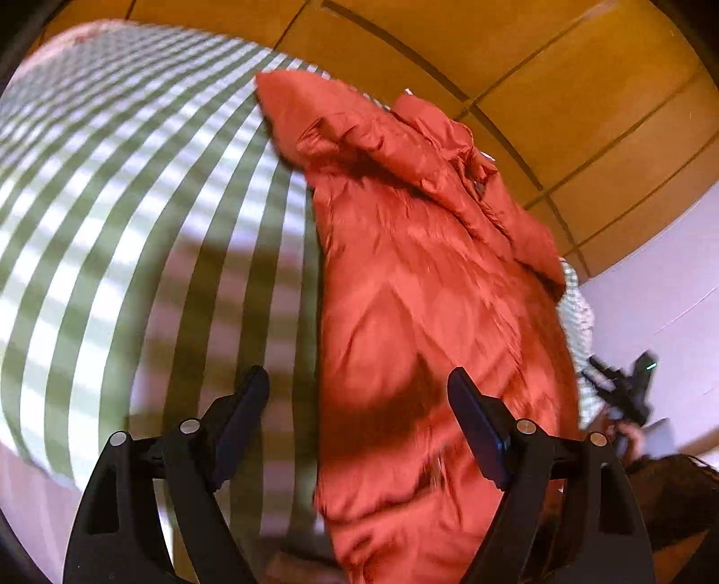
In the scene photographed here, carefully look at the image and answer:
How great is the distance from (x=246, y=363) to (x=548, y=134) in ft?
2.464

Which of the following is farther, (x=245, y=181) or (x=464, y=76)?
(x=464, y=76)

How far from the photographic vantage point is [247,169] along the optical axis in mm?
185

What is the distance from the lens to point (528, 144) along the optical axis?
501 millimetres

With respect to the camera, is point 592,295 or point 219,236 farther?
point 592,295

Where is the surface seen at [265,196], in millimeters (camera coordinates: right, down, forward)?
(-68, -76, 184)

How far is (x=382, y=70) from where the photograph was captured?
1.257 feet

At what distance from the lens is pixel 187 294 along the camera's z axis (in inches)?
4.82

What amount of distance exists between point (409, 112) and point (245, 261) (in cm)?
35.7

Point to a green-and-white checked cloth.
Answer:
[135,202]

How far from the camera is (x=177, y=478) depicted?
4.6 cm

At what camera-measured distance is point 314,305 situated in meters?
0.168

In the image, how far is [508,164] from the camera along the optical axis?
56.3 cm

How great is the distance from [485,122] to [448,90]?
117 millimetres

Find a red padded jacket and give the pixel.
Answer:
(418,288)

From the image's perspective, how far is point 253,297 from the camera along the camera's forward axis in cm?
14.6

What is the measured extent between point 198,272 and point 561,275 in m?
0.497

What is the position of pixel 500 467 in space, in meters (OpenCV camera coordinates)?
(0.040, 0.047, 0.061)

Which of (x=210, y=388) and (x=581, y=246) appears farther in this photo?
(x=581, y=246)
